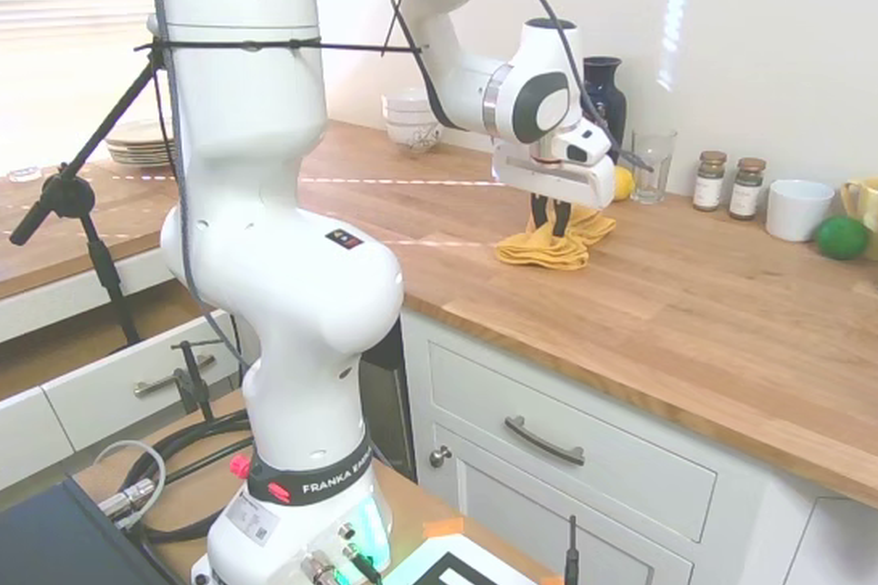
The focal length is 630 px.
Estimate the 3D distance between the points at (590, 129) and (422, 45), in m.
0.281
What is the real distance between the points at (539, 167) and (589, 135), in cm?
9.6
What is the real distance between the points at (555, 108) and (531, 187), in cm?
18.9
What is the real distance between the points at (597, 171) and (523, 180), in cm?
13.9
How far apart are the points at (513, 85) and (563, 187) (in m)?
0.214
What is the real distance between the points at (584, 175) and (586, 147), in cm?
5.1
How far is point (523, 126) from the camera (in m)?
0.800
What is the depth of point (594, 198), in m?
0.943
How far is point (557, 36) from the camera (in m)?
0.809
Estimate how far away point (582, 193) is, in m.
0.950
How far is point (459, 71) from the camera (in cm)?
82.7
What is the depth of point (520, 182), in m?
1.006
